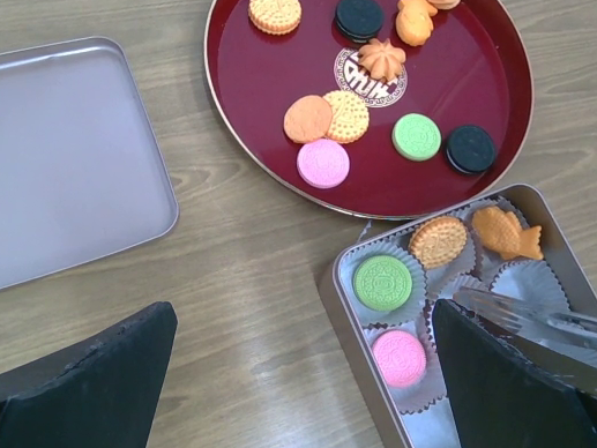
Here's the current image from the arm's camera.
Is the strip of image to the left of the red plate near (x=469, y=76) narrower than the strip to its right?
no

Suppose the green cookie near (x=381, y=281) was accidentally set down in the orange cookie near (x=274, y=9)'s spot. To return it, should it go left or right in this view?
right

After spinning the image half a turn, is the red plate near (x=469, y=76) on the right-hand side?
no

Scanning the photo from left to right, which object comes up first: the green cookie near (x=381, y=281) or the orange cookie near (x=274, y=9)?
the orange cookie

